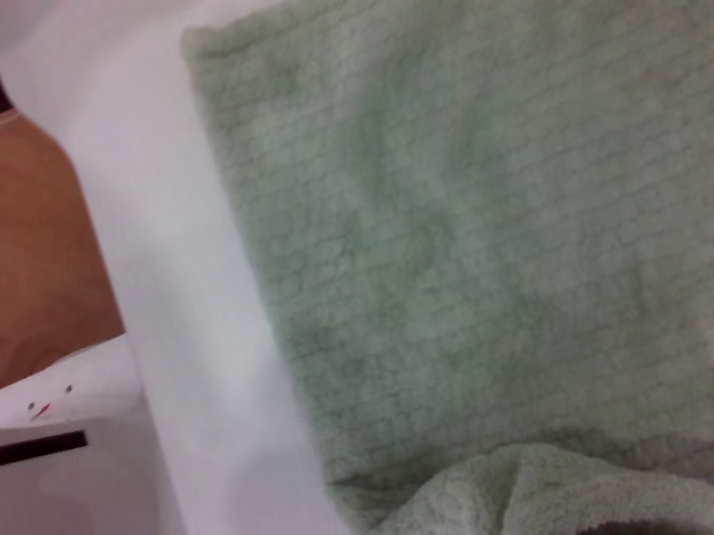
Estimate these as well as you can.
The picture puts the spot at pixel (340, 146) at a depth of 28.4 centimetres.
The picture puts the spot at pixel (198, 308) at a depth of 29.6 centimetres.
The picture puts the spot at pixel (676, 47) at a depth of 26.5 centimetres.
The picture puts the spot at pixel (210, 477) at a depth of 28.9 centimetres.
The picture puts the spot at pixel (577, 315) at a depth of 26.3 centimetres.
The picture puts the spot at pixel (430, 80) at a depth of 28.0 centimetres.
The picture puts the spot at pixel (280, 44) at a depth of 29.2 centimetres.
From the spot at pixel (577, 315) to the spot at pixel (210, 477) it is 16.6 centimetres.
